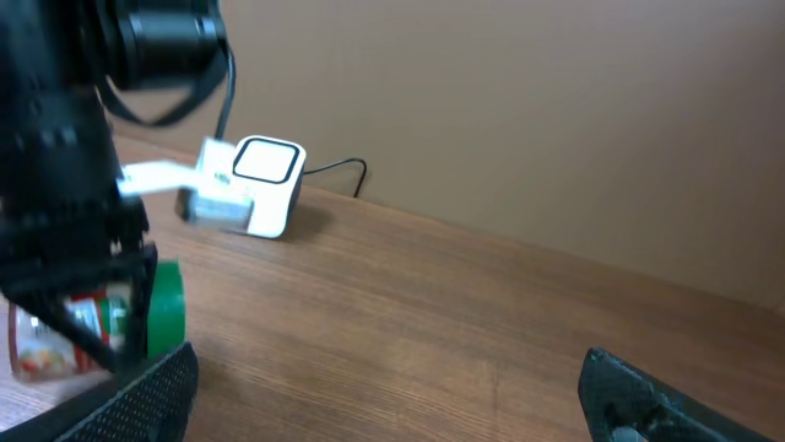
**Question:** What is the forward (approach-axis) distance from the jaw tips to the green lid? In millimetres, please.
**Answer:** Approximately 133 mm.

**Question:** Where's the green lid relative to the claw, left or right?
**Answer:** left

